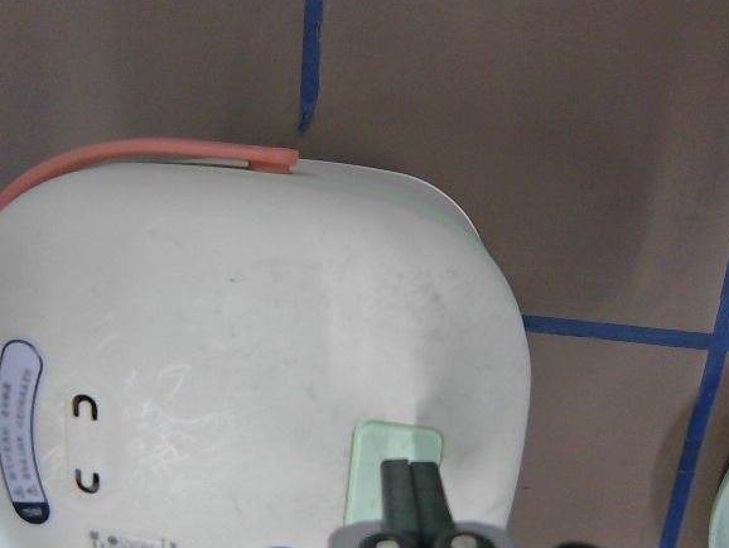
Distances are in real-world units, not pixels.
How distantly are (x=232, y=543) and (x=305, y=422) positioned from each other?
0.160 feet

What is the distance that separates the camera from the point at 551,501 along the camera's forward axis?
0.366 metres

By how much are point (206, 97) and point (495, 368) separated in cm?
24.7

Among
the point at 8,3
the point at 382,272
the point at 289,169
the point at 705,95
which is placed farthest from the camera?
the point at 8,3

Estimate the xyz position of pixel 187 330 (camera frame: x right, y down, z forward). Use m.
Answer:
(-0.049, 0.016, 0.163)

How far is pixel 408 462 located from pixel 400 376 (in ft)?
0.075

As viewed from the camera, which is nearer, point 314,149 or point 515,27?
point 515,27

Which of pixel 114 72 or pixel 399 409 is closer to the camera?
pixel 399 409

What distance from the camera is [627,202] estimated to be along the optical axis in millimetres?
316

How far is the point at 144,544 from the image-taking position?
182 millimetres

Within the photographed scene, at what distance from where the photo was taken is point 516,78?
1.009ft

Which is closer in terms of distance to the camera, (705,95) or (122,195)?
(122,195)

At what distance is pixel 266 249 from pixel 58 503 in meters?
0.108

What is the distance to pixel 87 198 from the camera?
16.8 cm

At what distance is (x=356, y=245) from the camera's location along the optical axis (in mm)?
157

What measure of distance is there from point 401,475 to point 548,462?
0.246 m

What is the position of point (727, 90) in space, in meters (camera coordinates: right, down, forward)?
(0.185, -0.094, 0.296)

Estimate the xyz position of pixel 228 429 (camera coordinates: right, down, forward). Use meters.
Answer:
(-0.039, 0.045, 0.167)

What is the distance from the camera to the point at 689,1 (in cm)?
28.8

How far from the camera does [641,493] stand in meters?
0.357

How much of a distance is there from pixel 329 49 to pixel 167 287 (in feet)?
0.664

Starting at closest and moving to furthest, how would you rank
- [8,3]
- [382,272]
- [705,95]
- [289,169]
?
1. [382,272]
2. [289,169]
3. [705,95]
4. [8,3]

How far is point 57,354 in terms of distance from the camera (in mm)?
169
